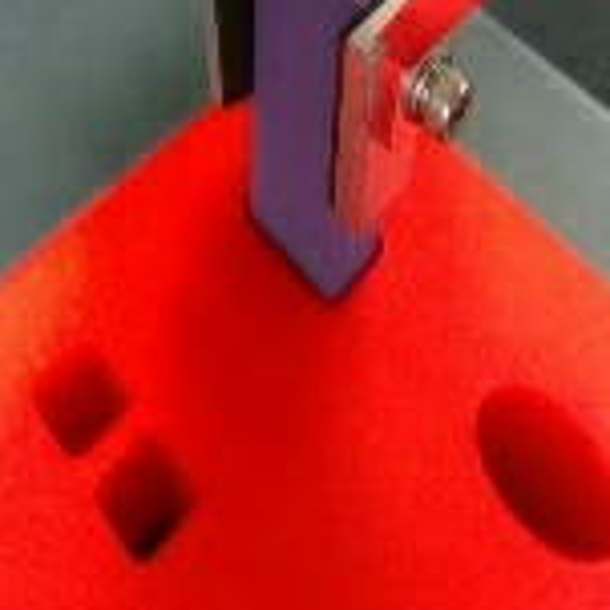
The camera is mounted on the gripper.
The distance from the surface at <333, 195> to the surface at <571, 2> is 7.7 inches.
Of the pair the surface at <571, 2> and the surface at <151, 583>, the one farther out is the surface at <571, 2>.
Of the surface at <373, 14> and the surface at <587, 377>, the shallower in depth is the surface at <373, 14>.
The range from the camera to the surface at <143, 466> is 6.0 inches.
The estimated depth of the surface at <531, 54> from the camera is 11.6 inches.
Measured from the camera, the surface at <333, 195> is 5.5 inches away.
